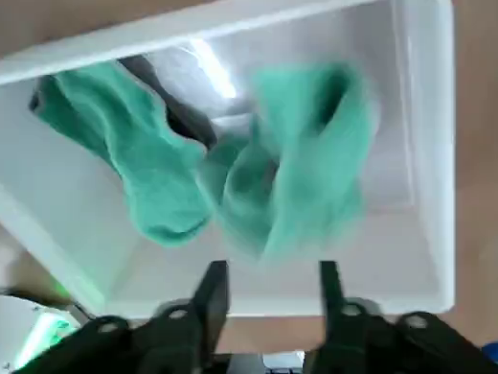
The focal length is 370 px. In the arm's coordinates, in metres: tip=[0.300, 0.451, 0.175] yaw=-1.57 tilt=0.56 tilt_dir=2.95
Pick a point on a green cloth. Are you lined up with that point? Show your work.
Green cloth: at (96, 105)
Going straight down, the gripper lands at: (306, 109)
Gap right in the image ≈ -0.163 m
Gap up in the image ≈ -0.011 m
Image right, in the arm's axes = (cos(yaw), sin(yaw)) = (cos(-1.57), sin(-1.57)) = (0.001, -1.000)
Image up, in the arm's axes = (-sin(yaw), cos(yaw)) = (1.000, 0.001)
Move = gap right × image right + gap up × image up = -0.163 × (0.001, -1.000) + (-0.011) × (1.000, 0.001) = (-0.011, 0.163) m
New position = tip + move = (0.300, 0.451) + (-0.011, 0.163) = (0.289, 0.614) m
Distance to move = √((-0.011)² + 0.163²) = 0.163 m
Lined up (within 0.02 m)? 0.163 ≥ 0.02, so no
